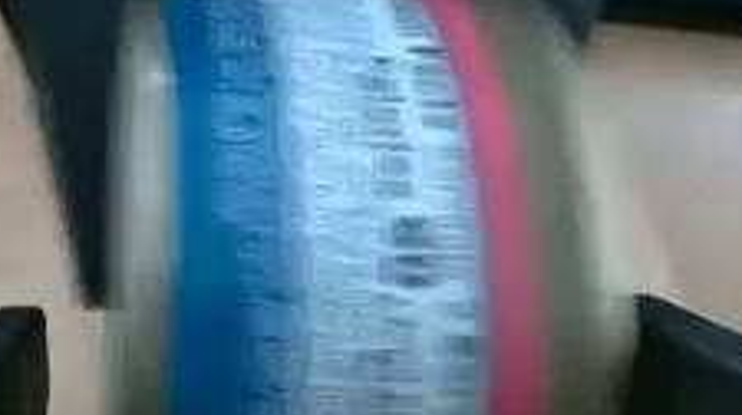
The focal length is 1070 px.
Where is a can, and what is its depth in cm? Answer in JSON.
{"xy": [367, 317], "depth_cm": 9.0}
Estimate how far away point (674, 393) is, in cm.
9.1
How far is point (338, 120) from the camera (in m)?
0.097
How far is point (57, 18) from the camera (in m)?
0.114
